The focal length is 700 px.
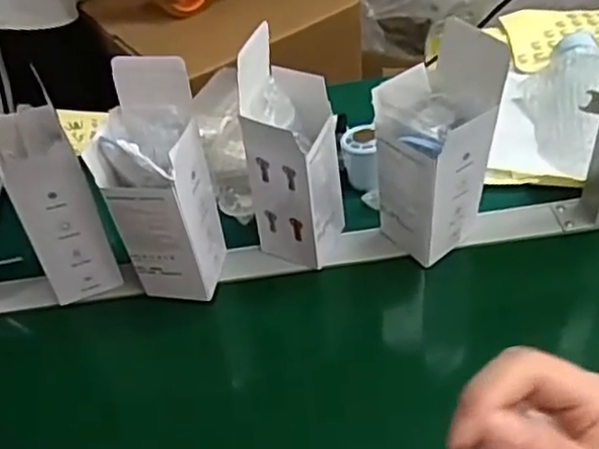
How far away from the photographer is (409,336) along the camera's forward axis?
2.784ft

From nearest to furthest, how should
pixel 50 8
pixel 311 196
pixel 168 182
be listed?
pixel 168 182 → pixel 311 196 → pixel 50 8

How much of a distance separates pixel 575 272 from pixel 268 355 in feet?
1.214

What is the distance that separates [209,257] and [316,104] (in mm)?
187

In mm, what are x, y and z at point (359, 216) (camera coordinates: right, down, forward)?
(68, -8, 781)

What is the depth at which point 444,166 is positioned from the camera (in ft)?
2.036

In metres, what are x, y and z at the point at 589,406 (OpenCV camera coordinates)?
(0.102, 0.064, 0.247)

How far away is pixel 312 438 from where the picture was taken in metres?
0.836

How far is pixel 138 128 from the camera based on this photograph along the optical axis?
24.43 inches

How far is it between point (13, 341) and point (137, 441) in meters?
0.319

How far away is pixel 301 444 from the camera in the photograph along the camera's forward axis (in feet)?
2.734

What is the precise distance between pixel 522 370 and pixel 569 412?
24 mm

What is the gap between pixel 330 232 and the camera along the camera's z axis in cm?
73.3

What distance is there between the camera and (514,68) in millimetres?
904

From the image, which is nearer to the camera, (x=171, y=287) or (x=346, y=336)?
(x=171, y=287)

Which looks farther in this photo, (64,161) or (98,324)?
(98,324)

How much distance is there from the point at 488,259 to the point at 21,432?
2.302 ft

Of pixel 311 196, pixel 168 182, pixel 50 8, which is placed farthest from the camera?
pixel 50 8

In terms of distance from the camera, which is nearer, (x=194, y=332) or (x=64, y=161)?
(x=64, y=161)

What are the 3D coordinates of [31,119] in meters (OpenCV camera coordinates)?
(-0.252, -0.099, 0.653)

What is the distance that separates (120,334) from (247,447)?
0.658ft

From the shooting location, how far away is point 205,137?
0.815m

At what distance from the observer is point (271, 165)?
663 millimetres
